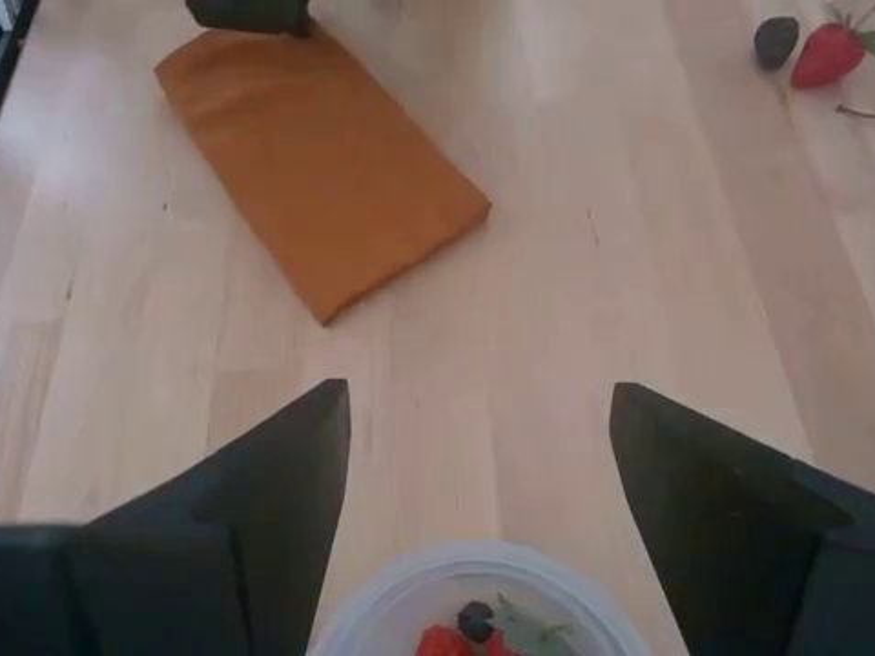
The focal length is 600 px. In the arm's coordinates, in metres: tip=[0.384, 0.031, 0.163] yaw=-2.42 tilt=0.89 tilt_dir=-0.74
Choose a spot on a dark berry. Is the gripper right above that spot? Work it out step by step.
Dark berry: at (474, 616)
Spot straight below the gripper: (497, 563)
Error right in the picture ≈ -0.010 m
Error up in the picture ≈ -0.022 m
Picture right, in the arm's axes = (cos(yaw), sin(yaw)) = (cos(-2.42), sin(-2.42)) = (-0.751, -0.661)
Picture up, in the arm's axes = (-sin(yaw), cos(yaw)) = (0.661, -0.751)
Move = error right × picture right + error up × picture up = -0.010 × (-0.751, -0.661) + (-0.022) × (0.661, -0.751) = (-0.007, 0.023) m
Goal = tip + move = (0.384, 0.031) + (-0.007, 0.023) = (0.377, 0.054) m
Length of the move = √((-0.007)² + 0.023²) = 0.024 m
Lined up (within 0.02 m)? 0.024 ≥ 0.02, so no
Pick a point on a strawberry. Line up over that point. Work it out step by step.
Strawberry: at (839, 44)
Spot straight below the gripper: (497, 563)
Error right in the picture ≈ 0.204 m
Error up in the picture ≈ 0.264 m
Picture right, in the arm's axes = (cos(yaw), sin(yaw)) = (cos(-2.42), sin(-2.42)) = (-0.751, -0.661)
Picture up, in the arm's axes = (-sin(yaw), cos(yaw)) = (0.661, -0.751)
Move = error right × picture right + error up × picture up = 0.204 × (-0.751, -0.661) + 0.264 × (0.661, -0.751) = (0.021, -0.333) m
Goal = tip + move = (0.384, 0.031) + (0.021, -0.333) = (0.405, -0.302) m
Length of the move = √(0.021² + (-0.333)²) = 0.334 m
Lined up before moving (within 0.02 m)? 0.334 ≥ 0.02, so no
